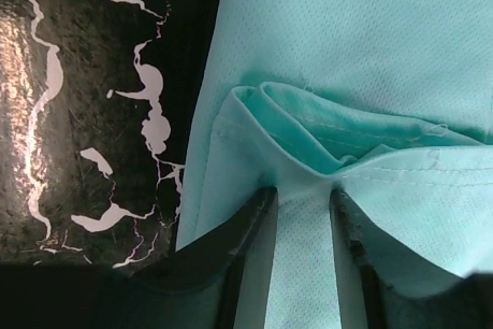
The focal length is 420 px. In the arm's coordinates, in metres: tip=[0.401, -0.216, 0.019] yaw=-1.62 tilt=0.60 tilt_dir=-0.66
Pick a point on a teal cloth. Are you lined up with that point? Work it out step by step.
Teal cloth: pixel (429, 51)
Where the gripper would land if lowered vertically: (300, 203)
Error right in the picture ≈ 0.047 m
Error up in the picture ≈ 0.051 m
Picture right, in the arm's axes = (cos(yaw), sin(yaw)) = (cos(-1.62), sin(-1.62)) = (-0.049, -0.999)
Picture up, in the arm's axes = (-sin(yaw), cos(yaw)) = (0.999, -0.049)
Move = error right × picture right + error up × picture up = 0.047 × (-0.049, -0.999) + 0.051 × (0.999, -0.049) = (0.049, -0.049) m
Goal = tip + move = (0.401, -0.216) + (0.049, -0.049) = (0.450, -0.265) m
Distance to move = √(0.049² + (-0.049)²) = 0.069 m
Lined up (within 0.02 m)? 0.069 ≥ 0.02, so no
